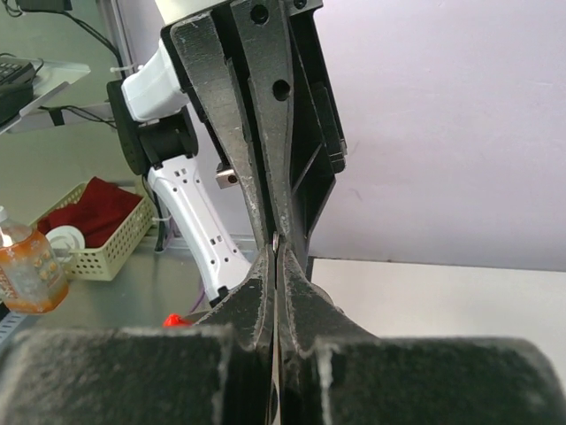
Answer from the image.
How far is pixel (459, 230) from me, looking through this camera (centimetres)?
77.0 cm
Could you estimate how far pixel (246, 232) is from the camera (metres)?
0.853 m
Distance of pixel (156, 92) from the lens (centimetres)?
41.0 cm
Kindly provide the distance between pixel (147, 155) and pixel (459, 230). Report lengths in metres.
0.610 m
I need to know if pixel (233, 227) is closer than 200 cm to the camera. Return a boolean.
True
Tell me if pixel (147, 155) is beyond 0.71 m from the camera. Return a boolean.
False
